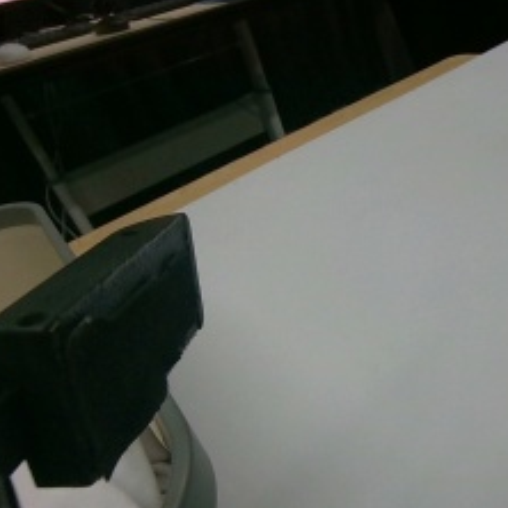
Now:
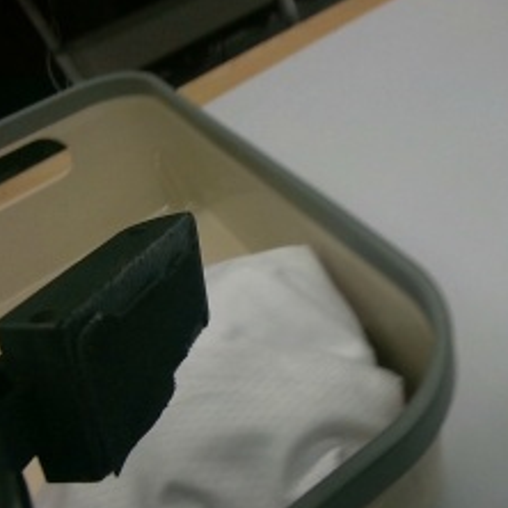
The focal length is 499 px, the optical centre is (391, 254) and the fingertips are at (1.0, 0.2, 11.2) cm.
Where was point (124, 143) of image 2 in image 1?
[14, 273]
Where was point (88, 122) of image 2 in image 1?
out of view
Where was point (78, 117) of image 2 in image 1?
out of view
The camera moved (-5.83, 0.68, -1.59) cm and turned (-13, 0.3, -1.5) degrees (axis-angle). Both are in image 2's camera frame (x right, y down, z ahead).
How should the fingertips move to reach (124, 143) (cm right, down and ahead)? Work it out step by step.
In image 1: (14, 273)
Lens distortion: small
With the camera's turn undone = (14, 273) rotated by (13, -0.3, 1.5) degrees = (4, 148)
Parallax in x = 4 - 124 = -120 px
Pixels from centre = 4 - 391 = -387 px
Depth = (focal length · move right - pixels from centre · move ahead) / parallax = (499 · (-5.83) - (-387) · (-1.59)) / (-120) = (-2909.17 - 615.33) / (-120) = -3524.5 / (-120) = 29.4 cm
Right of the camera = (x - centre x) · depth / focal length = (124 - 391) · 29.4 / 499 = -15.7 cm
Down from the camera = (y - centre y) · depth / focal length = (143 - 254) · 29.4 / 499 = -6.5 cm
From the fingertips = (right, down, depth) - fingertips = (-15.7, -6.5, 29.4) - (1.0, 0.2, 11.2) = (-16.7, -6.7, 18.2) cm
If I closed now, would that point be between the fingertips? no
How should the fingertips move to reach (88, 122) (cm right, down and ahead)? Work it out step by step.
In image 1: out of view, so can't triangulate
Depth ≈ 27.1 cm
Right of the camera ≈ -16.7 cm
Down from the camera ≈ -7.3 cm
From the fingertips = (right, down, depth) - fingertips = (-16.7, -7.3, 27.1) - (1.0, 0.2, 11.2) = (-17.7, -7.5, 15.9) cm
If I closed now, would that point be between the fingertips? no
